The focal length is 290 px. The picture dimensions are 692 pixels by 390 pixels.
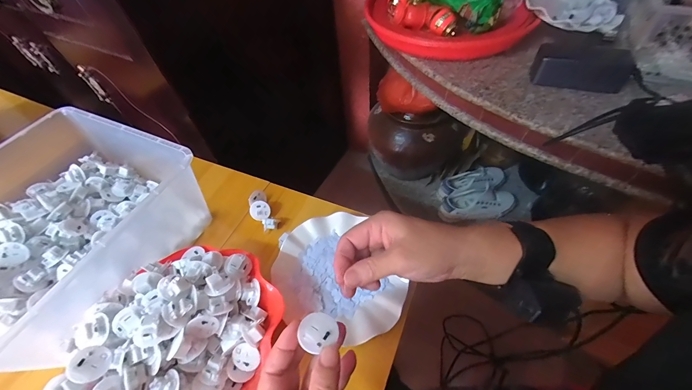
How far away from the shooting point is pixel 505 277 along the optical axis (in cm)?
28.9

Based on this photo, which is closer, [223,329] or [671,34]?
[223,329]

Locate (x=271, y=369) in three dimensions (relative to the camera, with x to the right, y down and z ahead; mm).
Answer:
(-59, 138, 233)

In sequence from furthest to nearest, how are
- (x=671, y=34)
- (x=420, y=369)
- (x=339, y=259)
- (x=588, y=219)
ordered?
(x=420, y=369)
(x=671, y=34)
(x=588, y=219)
(x=339, y=259)

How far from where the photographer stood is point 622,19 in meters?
0.519

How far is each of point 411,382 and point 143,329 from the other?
1258 mm

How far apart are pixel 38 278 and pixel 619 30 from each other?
0.991 meters

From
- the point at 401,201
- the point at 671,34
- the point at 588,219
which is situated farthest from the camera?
the point at 401,201

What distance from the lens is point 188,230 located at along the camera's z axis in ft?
1.529

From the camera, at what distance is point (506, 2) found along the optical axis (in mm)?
616

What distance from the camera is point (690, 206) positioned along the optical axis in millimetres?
407

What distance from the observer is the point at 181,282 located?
1.074 ft

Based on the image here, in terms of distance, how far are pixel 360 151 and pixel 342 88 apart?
0.259 meters

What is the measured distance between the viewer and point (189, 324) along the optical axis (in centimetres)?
31.6

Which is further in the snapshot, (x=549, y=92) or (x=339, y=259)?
(x=549, y=92)

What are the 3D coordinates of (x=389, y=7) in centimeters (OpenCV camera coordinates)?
(9.8, -42.4, 66.3)

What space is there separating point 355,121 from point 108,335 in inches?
38.10

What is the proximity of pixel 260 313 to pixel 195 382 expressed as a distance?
0.093 metres

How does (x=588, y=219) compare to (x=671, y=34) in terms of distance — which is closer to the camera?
(x=588, y=219)

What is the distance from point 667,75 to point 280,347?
689 millimetres

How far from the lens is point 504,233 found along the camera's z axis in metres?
0.286

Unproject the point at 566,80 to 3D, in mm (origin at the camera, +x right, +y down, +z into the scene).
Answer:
(368, -190, 489)

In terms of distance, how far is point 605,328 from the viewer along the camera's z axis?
1.432ft
